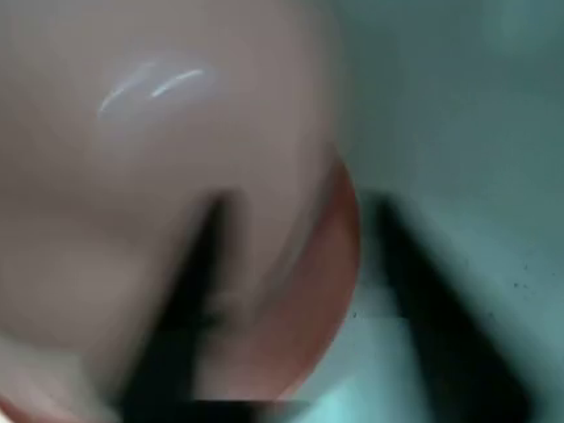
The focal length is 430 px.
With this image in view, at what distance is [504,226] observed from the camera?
0.526ft

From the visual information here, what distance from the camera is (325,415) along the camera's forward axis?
144mm

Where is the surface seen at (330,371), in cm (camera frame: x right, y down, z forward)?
(1.7, 5.5, 14.9)

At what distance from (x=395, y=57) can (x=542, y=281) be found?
113mm

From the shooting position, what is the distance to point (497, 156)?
17.3 cm

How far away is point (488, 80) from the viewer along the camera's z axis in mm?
189

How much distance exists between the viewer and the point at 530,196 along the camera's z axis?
0.536 ft

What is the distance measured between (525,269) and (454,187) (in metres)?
0.04

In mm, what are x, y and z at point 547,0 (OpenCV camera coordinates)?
(121, -96, 199)

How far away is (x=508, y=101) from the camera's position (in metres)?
0.18

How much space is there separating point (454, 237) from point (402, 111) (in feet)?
0.20

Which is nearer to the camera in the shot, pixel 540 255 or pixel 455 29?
pixel 540 255

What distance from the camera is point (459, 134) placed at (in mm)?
180

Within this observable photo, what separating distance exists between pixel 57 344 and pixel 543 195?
18.8 centimetres

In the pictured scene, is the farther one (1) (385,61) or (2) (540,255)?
(1) (385,61)

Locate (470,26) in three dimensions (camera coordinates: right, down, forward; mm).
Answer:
(86, -84, 200)

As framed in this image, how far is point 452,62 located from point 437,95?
0.064ft

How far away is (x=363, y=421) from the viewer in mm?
141

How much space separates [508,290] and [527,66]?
101 mm

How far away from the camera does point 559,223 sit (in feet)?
0.52
